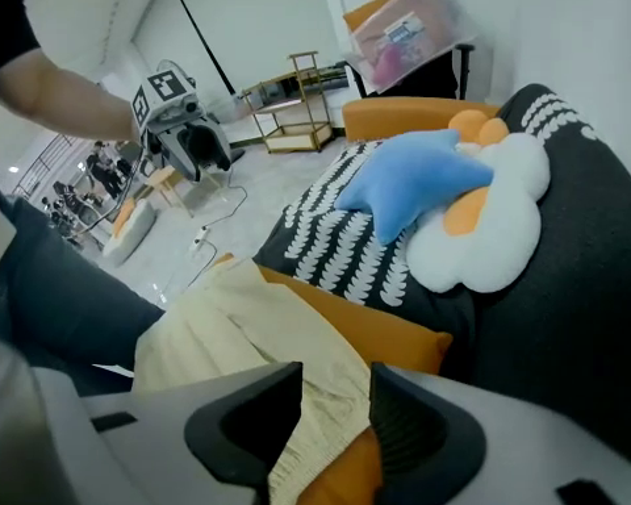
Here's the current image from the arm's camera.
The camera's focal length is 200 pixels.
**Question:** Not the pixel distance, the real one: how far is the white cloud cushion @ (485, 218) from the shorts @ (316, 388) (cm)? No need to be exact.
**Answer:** 32 cm

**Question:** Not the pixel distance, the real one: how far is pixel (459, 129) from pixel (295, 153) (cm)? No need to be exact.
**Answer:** 157 cm

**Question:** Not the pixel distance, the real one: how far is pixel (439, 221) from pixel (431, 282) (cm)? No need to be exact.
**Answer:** 13 cm

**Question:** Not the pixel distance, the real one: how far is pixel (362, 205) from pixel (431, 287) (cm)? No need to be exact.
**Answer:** 25 cm

